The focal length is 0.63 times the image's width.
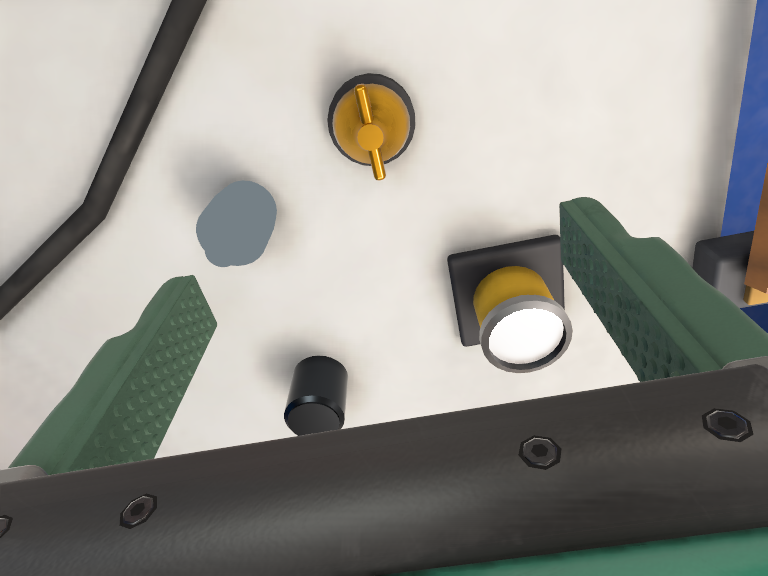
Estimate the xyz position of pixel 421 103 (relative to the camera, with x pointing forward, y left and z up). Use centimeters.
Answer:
(33.9, -2.6, 12.7)

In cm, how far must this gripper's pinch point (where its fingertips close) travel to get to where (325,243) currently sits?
24.7

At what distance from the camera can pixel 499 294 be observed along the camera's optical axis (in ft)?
1.21

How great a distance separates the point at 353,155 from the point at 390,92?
46mm

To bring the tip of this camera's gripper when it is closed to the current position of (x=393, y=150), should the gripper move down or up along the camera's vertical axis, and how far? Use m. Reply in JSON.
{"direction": "up", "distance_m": 0.084}

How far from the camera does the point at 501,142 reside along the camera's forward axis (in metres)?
0.35

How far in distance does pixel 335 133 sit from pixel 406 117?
4.8 cm

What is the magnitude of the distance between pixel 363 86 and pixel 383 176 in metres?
0.06

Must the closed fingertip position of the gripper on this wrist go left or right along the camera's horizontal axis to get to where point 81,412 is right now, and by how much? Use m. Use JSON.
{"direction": "left", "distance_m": 0.061}

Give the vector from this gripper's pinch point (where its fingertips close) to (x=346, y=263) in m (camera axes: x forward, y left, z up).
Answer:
(0.251, 0.028, 0.014)

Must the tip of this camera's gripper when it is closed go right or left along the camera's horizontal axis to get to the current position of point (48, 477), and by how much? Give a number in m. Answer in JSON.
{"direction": "left", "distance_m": 0.046}

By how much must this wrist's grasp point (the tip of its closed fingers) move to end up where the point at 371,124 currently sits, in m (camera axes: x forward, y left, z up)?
(0.147, 0.005, 0.093)

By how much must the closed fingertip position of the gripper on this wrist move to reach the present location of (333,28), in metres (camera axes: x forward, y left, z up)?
(0.162, 0.030, 0.159)

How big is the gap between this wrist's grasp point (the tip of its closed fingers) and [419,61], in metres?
0.23

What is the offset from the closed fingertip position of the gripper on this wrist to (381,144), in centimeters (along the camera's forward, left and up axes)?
(15.3, -0.1, 8.2)

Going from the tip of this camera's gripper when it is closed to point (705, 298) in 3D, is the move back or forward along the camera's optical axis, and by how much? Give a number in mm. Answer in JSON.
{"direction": "back", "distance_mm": 60}

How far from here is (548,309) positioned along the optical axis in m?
0.34

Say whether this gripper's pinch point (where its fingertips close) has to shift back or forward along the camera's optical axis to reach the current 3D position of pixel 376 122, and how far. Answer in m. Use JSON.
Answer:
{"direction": "forward", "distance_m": 0.151}

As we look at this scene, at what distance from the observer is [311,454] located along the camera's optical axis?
6.5cm

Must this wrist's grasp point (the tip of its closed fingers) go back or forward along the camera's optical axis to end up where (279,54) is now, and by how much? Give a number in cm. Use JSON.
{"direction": "forward", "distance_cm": 17.0}
